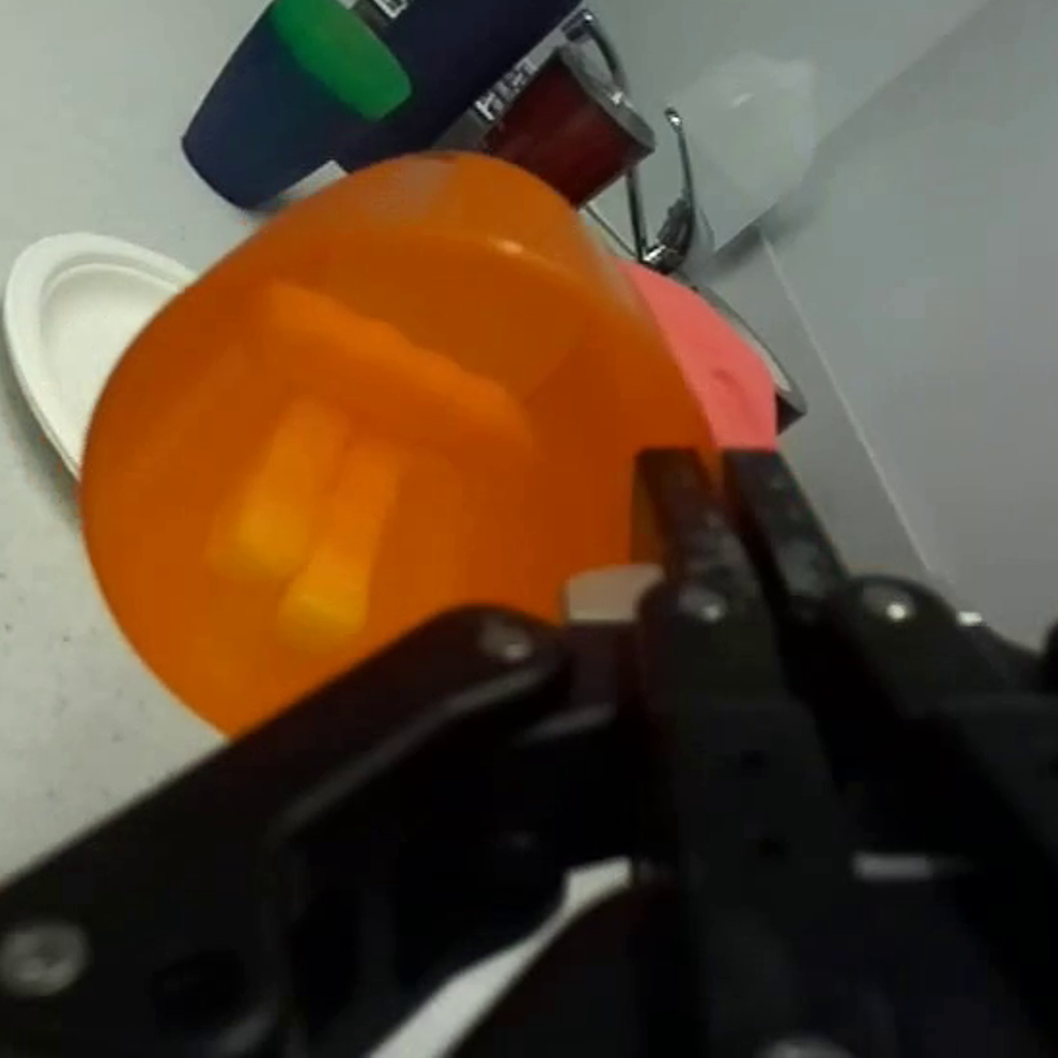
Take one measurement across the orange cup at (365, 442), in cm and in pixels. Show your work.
True size ≈ 7.7 cm
Endpoints: (101, 581), (638, 300)
Size in the image = √((638 − 101)² + (581 − 300)²) = 606 px
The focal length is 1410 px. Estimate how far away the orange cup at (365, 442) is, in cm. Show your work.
Depth = focal length × true size / size in the image = 1410 × 7.7 / 606 = 17.9 cm
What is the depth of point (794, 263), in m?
1.590
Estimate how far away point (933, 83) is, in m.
1.593
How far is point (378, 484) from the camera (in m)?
0.181
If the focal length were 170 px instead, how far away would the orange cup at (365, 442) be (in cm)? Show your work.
Depth = focal length × true size / size in the image = 170 × 7.7 / 606 = 2.2 cm
